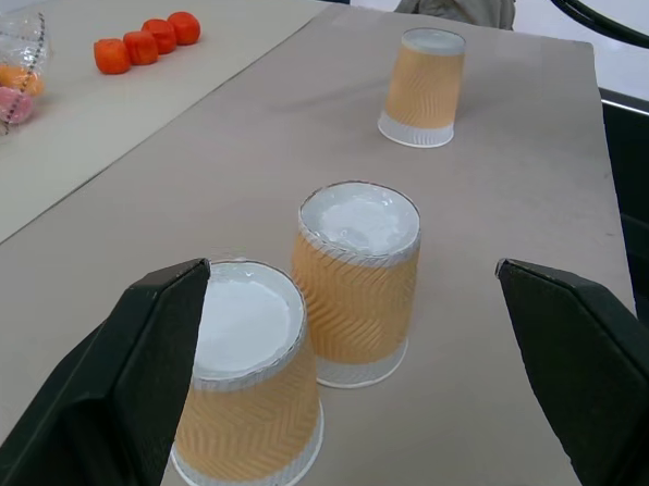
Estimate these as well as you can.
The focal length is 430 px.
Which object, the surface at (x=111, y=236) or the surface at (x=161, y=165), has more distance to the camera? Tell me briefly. I'd go with the surface at (x=161, y=165).
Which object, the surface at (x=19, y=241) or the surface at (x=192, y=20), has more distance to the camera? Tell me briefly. I'd go with the surface at (x=192, y=20).
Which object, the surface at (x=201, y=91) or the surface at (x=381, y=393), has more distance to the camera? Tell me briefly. I'd go with the surface at (x=201, y=91).
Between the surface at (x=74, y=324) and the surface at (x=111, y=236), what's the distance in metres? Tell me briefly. roughly 0.075 m
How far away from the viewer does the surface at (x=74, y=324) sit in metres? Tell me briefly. Around 0.238 m.
